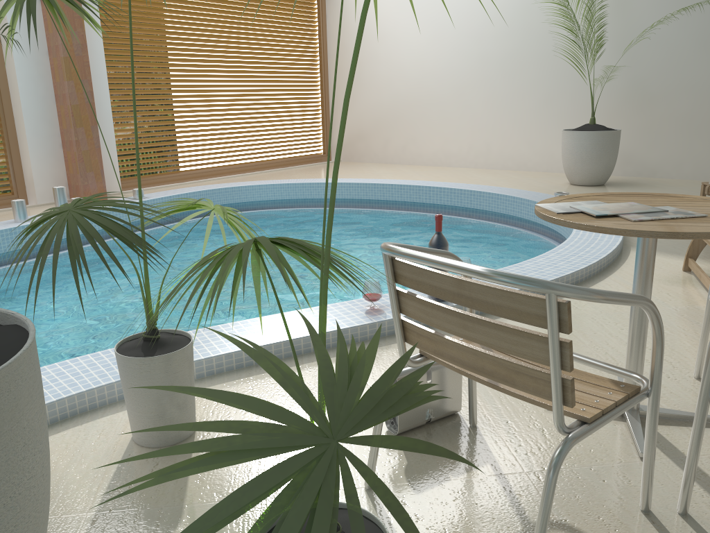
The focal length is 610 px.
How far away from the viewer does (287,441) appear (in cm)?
67

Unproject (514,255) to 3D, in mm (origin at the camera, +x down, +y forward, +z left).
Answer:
(-92, 5269, -1370)

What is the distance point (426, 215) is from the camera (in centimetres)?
715

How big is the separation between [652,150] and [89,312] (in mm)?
6859

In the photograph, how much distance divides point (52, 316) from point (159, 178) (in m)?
4.60

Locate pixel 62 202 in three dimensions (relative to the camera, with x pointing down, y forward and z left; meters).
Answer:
(-0.61, 5.87, 2.80)

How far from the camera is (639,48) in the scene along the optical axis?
7595mm

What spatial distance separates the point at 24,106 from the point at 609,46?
6979mm

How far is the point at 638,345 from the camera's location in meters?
2.03

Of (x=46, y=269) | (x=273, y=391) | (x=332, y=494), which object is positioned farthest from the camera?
(x=46, y=269)

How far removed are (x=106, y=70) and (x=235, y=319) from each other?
4834 mm

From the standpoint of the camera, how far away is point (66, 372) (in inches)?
94.4

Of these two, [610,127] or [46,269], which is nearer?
[46,269]

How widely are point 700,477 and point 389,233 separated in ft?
15.2

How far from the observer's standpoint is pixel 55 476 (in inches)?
73.4

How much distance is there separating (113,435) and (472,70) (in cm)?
815

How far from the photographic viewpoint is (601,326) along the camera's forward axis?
9.62 ft

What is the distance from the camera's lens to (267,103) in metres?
10.0

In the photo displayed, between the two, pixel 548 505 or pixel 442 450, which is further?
pixel 548 505

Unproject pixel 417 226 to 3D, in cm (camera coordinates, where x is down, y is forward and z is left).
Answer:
(-42, 655, -67)

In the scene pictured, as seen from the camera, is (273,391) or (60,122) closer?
(273,391)

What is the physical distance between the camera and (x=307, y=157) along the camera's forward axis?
10.6 meters

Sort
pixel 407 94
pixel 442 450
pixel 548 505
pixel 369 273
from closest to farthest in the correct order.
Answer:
pixel 442 450
pixel 548 505
pixel 369 273
pixel 407 94
